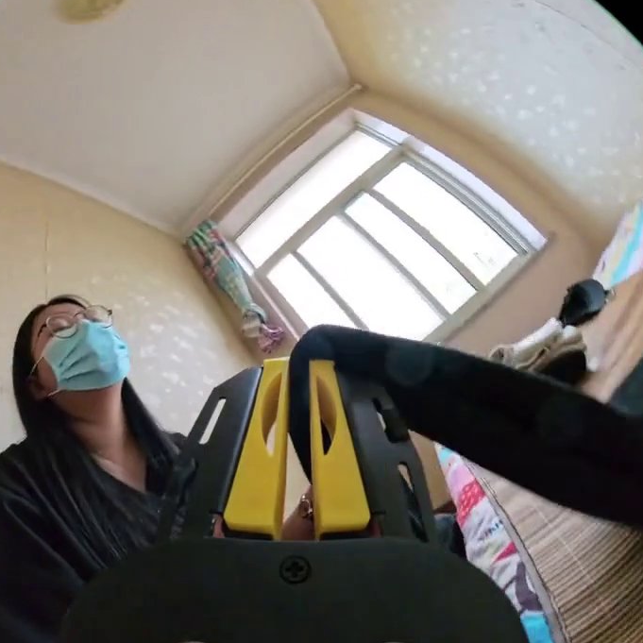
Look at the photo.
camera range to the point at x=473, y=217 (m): 1.8
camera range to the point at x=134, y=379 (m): 0.9
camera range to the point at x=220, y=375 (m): 1.4
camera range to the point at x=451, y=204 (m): 1.8
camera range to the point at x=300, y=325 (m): 1.9
